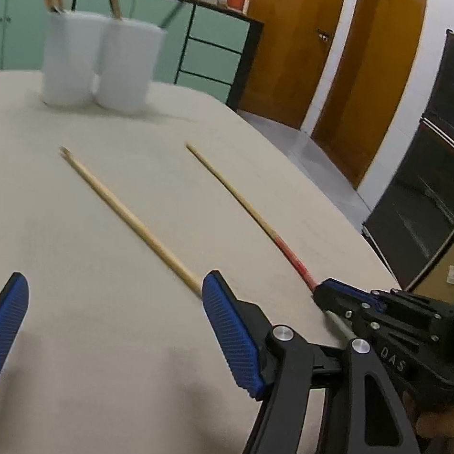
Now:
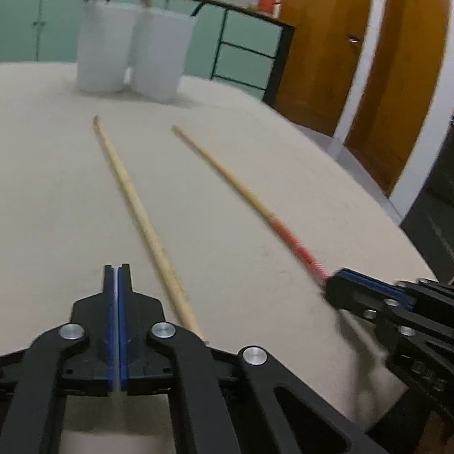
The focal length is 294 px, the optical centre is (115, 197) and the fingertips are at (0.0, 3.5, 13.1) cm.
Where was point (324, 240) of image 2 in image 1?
[308, 251]
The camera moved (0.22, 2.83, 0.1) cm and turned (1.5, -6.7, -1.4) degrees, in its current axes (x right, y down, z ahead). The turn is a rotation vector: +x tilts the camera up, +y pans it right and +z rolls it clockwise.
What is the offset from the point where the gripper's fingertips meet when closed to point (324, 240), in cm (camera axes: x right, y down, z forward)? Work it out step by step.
Match in image 1: (308, 251)
Lens distortion: too large to triangulate
Depth ≈ 18.6 cm
Right of the camera ≈ 16.5 cm
Down from the camera ≈ 3.3 cm
From the fingertips = (right, down, depth) − fingertips = (16.5, 3.3, 18.6) − (0.0, 3.5, 13.1) = (16.5, -0.2, 5.5) cm
Between the fingers? no
